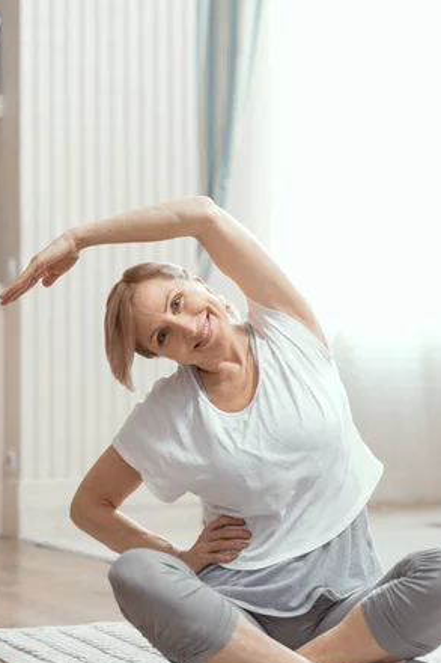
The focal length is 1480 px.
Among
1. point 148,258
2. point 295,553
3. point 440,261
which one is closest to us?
point 295,553

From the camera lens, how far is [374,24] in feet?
16.7

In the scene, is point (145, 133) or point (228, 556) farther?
point (145, 133)

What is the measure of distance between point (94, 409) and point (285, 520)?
2.34 m

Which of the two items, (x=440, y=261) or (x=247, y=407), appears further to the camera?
(x=440, y=261)

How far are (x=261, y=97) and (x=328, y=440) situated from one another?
292cm

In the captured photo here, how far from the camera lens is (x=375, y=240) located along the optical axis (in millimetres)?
5083

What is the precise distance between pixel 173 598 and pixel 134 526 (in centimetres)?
24

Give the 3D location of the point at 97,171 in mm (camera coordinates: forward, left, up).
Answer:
(4343, 361, 468)

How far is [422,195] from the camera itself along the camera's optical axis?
519 cm

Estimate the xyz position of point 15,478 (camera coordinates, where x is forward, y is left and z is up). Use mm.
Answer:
(4260, 589, -422)

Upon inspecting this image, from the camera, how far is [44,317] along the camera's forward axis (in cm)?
427

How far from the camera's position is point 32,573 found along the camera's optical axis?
136 inches

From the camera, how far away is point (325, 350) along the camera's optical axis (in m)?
2.14

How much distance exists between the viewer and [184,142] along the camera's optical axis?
14.7 feet

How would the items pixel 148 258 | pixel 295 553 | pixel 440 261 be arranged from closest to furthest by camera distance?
1. pixel 295 553
2. pixel 148 258
3. pixel 440 261

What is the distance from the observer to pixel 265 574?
2.01 m

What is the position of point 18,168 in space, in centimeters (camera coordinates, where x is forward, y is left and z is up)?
(425, 58, 47)

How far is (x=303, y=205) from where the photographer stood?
4927 millimetres

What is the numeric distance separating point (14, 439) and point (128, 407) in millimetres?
348

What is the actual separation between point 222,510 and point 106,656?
1.44 ft

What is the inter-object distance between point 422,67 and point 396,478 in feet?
4.72
